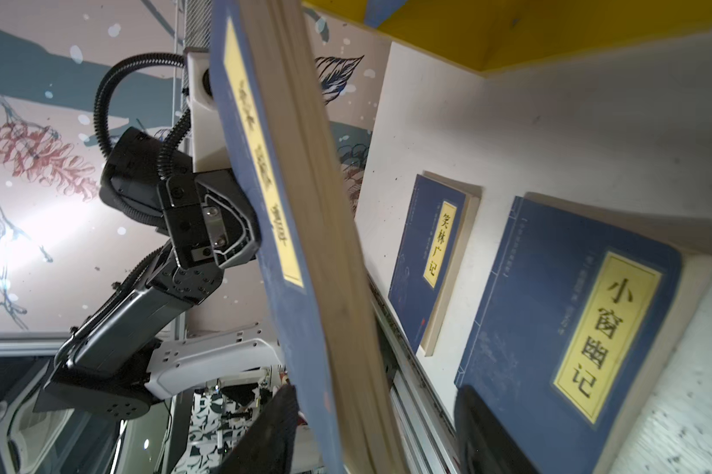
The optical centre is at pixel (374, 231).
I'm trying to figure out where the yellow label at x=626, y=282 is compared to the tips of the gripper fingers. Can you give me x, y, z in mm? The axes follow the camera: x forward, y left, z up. [67, -140, 24]
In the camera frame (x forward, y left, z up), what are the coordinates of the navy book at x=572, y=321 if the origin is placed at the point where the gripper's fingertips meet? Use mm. [96, -129, -4]
